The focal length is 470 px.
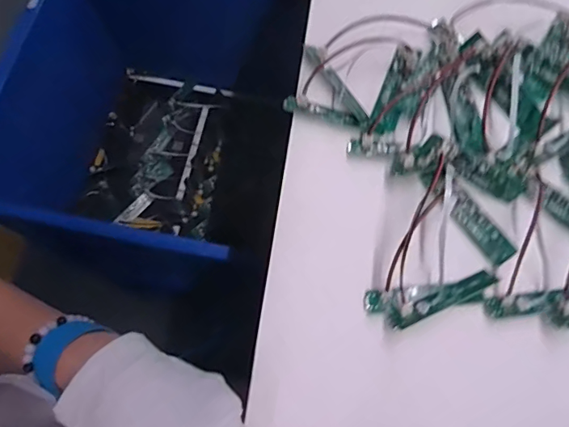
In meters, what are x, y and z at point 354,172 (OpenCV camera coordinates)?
(0.056, -0.033, 0.372)

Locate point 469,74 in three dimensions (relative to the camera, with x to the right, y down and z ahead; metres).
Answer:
(0.150, -0.112, 0.377)

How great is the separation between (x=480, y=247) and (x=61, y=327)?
0.289 meters

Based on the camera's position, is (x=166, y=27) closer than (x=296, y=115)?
No

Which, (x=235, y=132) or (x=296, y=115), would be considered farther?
(x=235, y=132)

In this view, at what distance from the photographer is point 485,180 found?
35.1 cm

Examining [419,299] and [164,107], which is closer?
[419,299]

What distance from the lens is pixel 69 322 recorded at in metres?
0.286

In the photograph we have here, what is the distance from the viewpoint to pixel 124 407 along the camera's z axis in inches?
9.66

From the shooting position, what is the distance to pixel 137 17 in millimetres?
839

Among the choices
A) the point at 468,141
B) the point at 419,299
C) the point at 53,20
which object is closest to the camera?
the point at 419,299

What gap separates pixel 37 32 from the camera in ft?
2.606

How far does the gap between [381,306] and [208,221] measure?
0.530 meters

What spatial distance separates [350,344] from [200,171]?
0.570m

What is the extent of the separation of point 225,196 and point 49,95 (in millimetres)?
387

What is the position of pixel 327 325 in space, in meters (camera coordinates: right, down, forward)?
(0.033, 0.086, 0.359)

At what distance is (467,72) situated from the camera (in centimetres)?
37.7

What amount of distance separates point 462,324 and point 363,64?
220 millimetres

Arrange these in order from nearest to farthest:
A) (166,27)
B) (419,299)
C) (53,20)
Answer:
(419,299) → (53,20) → (166,27)

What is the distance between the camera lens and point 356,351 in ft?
1.136

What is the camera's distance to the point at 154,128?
0.878m

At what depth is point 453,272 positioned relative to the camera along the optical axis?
0.342m

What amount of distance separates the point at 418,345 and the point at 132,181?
25.56 inches
